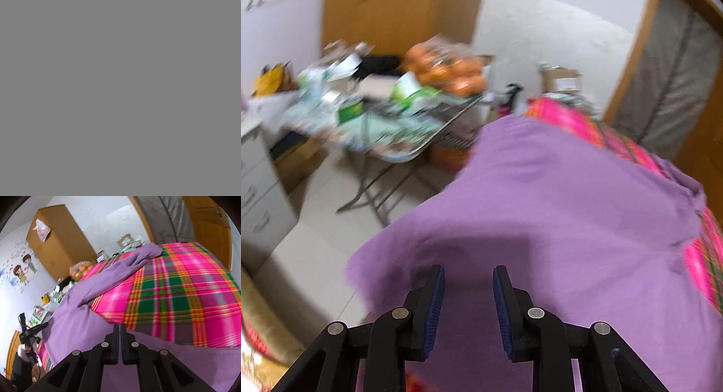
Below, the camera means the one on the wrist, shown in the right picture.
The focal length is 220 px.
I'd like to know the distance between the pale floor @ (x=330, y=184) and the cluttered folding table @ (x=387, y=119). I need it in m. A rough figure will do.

approx. 0.82 metres

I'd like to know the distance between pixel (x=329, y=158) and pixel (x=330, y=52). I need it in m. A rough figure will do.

approx. 0.88 metres

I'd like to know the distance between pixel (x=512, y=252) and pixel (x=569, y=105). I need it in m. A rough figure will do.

approx. 1.18 metres

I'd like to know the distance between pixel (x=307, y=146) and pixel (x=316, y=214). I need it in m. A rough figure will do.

approx. 0.41 metres

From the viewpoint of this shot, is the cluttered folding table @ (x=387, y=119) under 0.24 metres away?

no

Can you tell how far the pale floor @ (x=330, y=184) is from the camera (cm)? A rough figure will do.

approx. 105 centimetres

